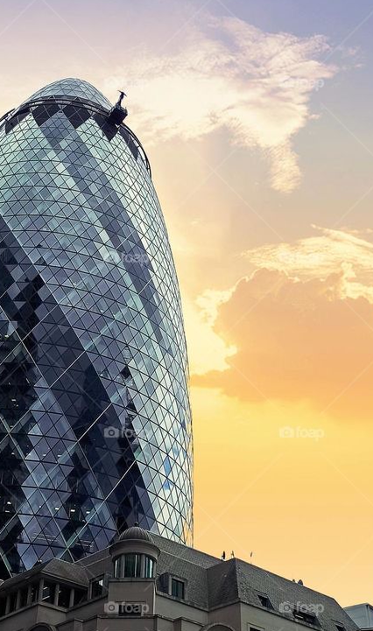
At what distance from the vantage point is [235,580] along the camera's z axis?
5788 centimetres

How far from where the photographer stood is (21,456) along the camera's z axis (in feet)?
259

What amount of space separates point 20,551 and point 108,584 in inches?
998

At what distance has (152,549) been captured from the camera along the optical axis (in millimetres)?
54293

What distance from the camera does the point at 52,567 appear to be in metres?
57.9

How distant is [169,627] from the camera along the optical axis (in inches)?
1929

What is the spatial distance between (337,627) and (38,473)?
29.9 metres

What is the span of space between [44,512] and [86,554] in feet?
17.5

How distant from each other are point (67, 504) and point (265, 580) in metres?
23.1

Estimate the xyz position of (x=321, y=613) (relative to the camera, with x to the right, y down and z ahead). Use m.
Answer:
(10.58, 23.34, 66.24)

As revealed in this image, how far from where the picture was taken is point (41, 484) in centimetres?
7806

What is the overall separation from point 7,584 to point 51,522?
54.5 feet

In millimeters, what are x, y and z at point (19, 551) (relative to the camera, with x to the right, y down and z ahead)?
(-14549, 20626, 74538)

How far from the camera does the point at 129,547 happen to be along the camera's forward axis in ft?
176

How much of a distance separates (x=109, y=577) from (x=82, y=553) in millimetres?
24694

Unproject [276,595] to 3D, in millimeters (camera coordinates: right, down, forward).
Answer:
(6552, 20455, 61988)

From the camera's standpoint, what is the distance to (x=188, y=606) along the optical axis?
5356 centimetres

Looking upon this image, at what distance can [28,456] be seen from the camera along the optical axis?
3113 inches
